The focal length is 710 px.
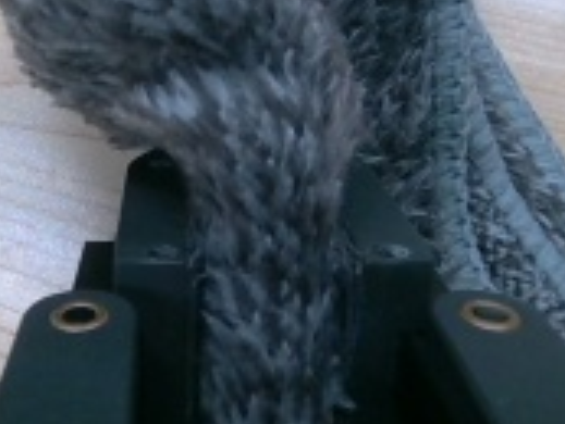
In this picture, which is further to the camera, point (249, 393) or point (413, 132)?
point (413, 132)

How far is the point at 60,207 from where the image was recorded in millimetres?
128

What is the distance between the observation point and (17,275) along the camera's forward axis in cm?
12.3

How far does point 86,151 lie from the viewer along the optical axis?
133mm

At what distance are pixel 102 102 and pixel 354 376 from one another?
4.2 centimetres

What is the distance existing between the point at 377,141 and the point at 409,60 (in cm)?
1.3

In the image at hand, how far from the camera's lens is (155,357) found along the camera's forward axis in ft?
0.247

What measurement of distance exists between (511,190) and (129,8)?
0.059 metres

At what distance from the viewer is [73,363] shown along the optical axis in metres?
0.062

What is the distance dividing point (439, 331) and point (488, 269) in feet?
0.099

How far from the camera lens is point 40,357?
2.47 inches

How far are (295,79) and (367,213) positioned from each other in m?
0.018

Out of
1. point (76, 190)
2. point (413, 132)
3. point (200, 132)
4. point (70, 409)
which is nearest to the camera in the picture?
point (70, 409)

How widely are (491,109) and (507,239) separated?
22 millimetres

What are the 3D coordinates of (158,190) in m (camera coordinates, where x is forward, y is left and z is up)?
(0.086, 0.015, 0.003)

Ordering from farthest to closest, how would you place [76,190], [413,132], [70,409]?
[76,190]
[413,132]
[70,409]

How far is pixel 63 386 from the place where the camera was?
59 mm

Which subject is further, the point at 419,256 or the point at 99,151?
the point at 99,151

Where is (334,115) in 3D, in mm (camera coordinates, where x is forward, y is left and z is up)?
(80, -5, 11)

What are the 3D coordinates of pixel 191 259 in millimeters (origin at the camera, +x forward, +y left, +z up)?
(76, 10, -5)

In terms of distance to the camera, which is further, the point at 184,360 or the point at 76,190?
the point at 76,190

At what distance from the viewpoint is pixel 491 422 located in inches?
2.36

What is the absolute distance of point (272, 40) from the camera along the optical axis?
0.076m
